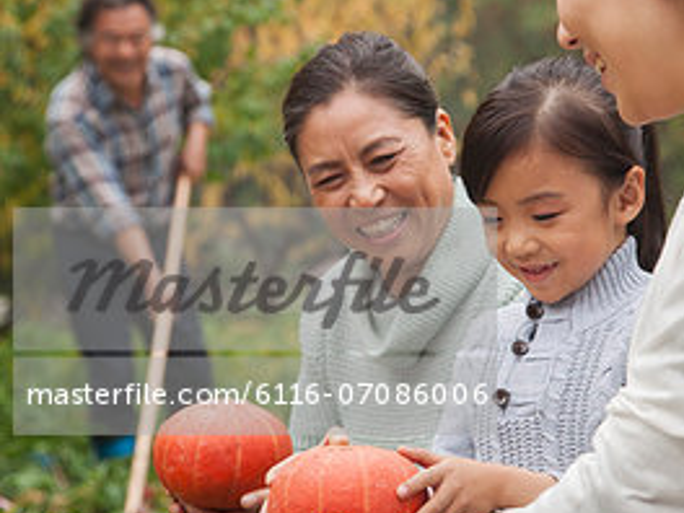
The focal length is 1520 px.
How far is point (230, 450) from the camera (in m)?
2.270
